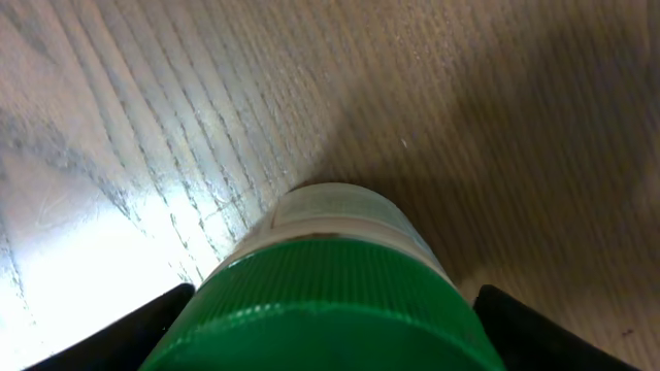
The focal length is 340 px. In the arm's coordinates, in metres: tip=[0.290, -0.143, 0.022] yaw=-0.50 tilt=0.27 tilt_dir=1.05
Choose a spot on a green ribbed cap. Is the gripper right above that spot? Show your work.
Green ribbed cap: pixel (330, 310)
Spot straight below the gripper: (329, 257)
Gap right in the image ≈ 0.000 m
Gap up in the image ≈ 0.021 m, after correcting for the viewing angle (in raw pixels, the point is below the landing spot)
Image right, in the arm's axes = (cos(yaw), sin(yaw)) = (cos(-0.50), sin(-0.50)) = (0.878, -0.479)
Image up, in the arm's axes = (-sin(yaw), cos(yaw)) = (0.479, 0.878)
Move = gap right × image right + gap up × image up = 0.000 × (0.878, -0.479) + 0.021 × (0.479, 0.878) = (0.010, 0.018) m
Goal = tip + move = (0.290, -0.143) + (0.010, 0.018) = (0.300, -0.125) m
Distance to move = √(0.010² + 0.018²) = 0.021 m
Lined up (within 0.02 m)? 0.021 ≥ 0.02, so no
